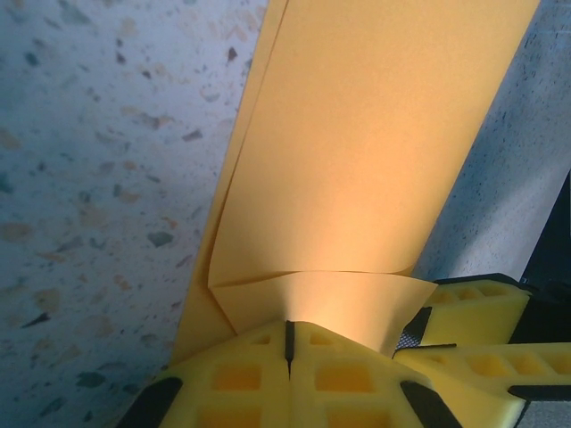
Report the depth value at the paper at <375, 133>. I need it in m. If it isn't there, say "null". Answer: 0.089 m, roughly.
